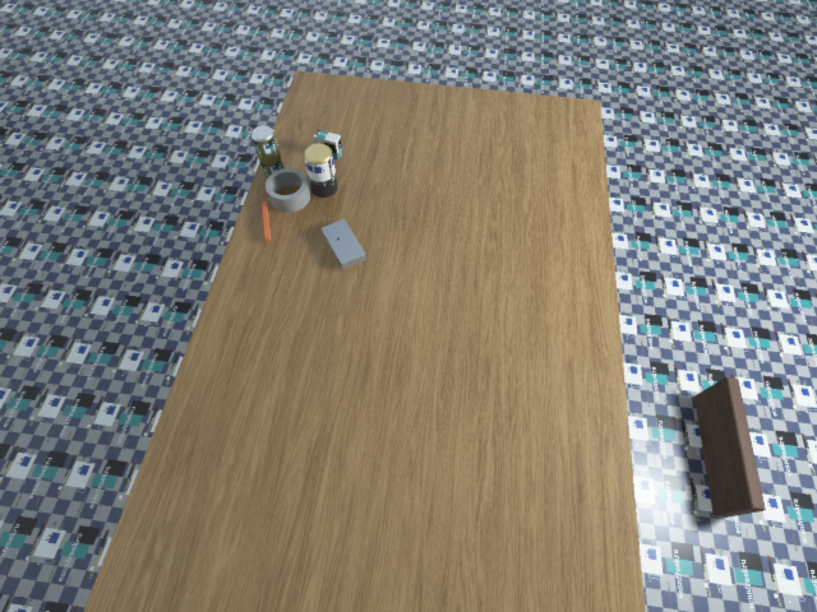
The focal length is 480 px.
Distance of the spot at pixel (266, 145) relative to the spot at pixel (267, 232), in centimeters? ~20.5 cm
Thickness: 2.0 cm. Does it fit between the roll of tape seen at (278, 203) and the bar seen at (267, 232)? no
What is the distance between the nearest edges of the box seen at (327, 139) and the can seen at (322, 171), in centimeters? ~7.1 cm
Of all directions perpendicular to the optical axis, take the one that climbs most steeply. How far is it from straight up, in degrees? ~61°
